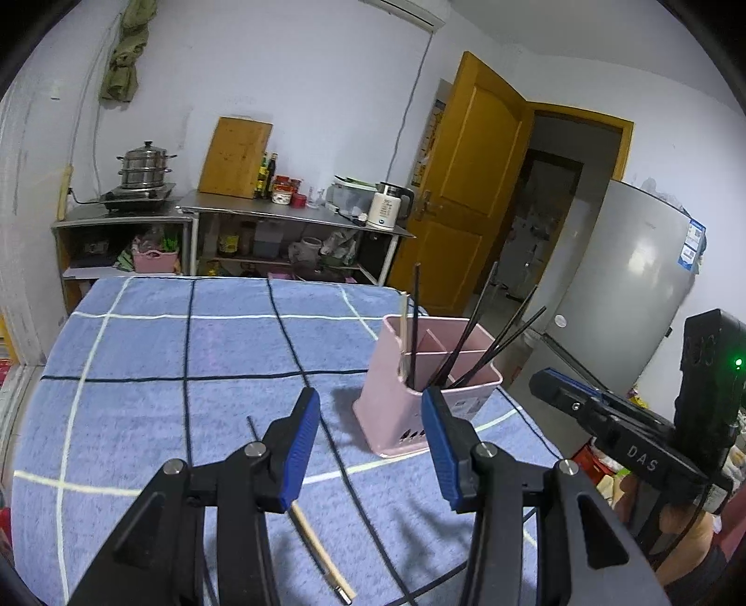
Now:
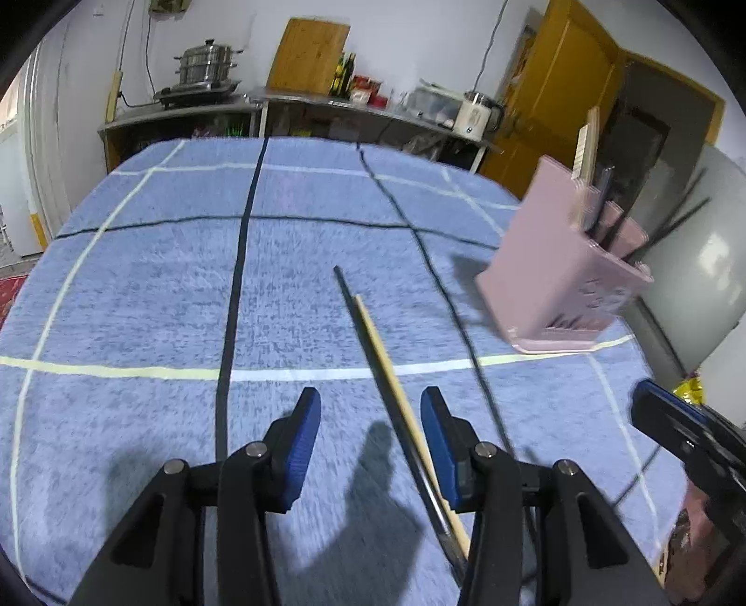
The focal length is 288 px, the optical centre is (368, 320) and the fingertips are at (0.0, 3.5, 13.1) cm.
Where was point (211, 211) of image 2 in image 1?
[160, 372]
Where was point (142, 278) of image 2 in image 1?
[126, 429]
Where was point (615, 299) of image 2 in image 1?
[458, 407]
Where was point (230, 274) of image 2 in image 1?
[182, 427]
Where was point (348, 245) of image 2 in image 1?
[256, 397]
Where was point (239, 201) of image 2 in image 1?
[177, 360]
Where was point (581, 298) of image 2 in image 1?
[419, 419]
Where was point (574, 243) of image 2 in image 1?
[402, 390]
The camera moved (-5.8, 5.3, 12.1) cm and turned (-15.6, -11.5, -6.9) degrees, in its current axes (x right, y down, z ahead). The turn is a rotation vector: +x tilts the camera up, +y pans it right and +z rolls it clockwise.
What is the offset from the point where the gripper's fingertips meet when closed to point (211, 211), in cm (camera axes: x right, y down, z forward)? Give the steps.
In image 1: (160, 372)
Lens distortion: too large to triangulate
Estimated depth ≈ 23.3 cm
Right of the camera ≈ -15.2 cm
Down from the camera ≈ -10.5 cm
Offset = (right, down, depth) - fingertips = (-15.2, -10.5, 23.3) - (0.0, 3.5, 13.1) = (-15.2, -14.0, 10.2) cm
Between the fingers? no
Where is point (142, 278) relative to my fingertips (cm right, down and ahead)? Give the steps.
In image 1: (126, 429)
Lens distortion: too large to triangulate
Estimated depth ≈ 16.3 cm
Right of the camera ≈ -16.8 cm
Down from the camera ≈ -3.1 cm
Offset = (right, down, depth) - fingertips = (-16.8, -3.1, 16.3) - (0.0, 3.5, 13.1) = (-16.8, -6.6, 3.2) cm
Between the fingers? no
